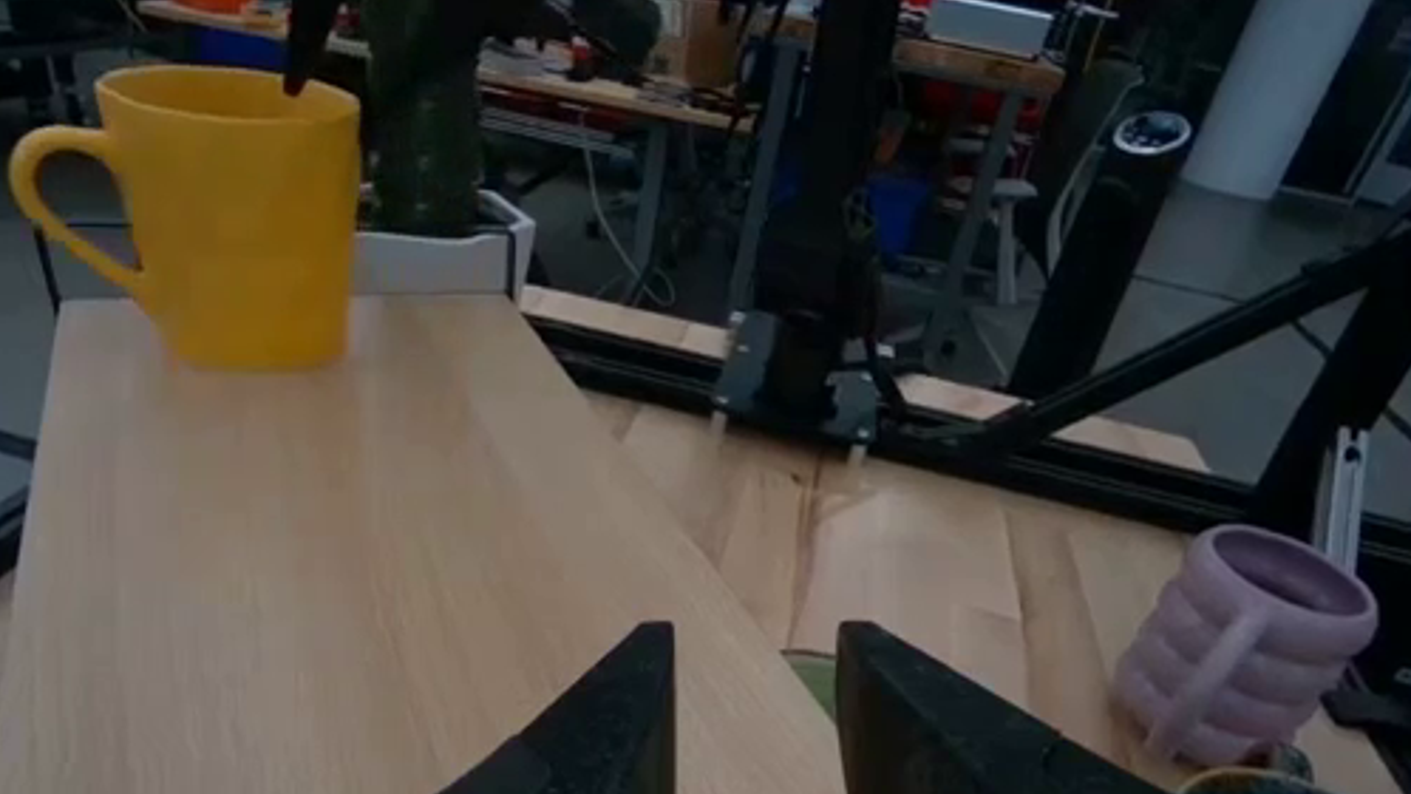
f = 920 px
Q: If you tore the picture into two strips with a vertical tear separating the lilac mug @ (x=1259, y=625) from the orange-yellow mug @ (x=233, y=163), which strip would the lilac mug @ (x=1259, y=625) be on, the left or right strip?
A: right
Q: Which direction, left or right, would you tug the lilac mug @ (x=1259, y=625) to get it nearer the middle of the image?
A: left
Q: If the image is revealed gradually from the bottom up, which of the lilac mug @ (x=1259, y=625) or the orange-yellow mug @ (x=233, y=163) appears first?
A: the lilac mug
